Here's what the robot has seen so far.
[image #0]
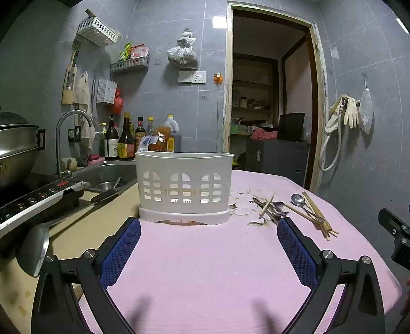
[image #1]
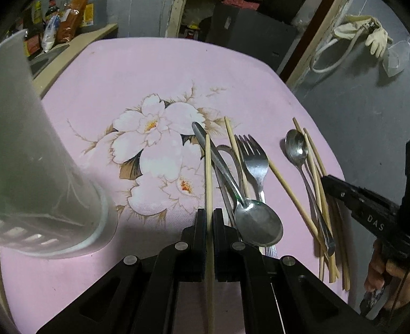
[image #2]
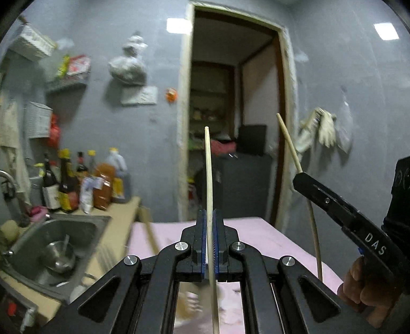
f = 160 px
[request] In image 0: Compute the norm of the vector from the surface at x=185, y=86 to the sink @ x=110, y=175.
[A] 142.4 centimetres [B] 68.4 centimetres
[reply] [B] 68.4 centimetres
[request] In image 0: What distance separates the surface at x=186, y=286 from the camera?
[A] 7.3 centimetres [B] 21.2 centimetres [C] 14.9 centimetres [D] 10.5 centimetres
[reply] [C] 14.9 centimetres
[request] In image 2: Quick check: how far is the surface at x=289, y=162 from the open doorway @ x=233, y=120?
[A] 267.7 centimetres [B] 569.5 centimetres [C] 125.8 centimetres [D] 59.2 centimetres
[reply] [C] 125.8 centimetres
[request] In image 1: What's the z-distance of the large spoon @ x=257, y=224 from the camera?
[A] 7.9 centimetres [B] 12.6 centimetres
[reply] [B] 12.6 centimetres
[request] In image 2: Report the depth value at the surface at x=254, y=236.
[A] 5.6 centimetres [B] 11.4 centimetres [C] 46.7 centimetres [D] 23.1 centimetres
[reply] [C] 46.7 centimetres
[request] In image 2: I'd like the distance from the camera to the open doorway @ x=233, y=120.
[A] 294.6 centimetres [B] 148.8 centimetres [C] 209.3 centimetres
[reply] [C] 209.3 centimetres
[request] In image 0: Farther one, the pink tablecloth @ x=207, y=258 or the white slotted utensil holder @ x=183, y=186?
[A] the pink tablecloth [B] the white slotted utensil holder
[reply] [B] the white slotted utensil holder
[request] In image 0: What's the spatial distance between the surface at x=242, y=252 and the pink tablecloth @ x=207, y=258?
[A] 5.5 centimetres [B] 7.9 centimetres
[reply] [A] 5.5 centimetres
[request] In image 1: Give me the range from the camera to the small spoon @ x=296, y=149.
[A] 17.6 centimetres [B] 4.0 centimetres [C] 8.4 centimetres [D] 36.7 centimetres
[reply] [A] 17.6 centimetres
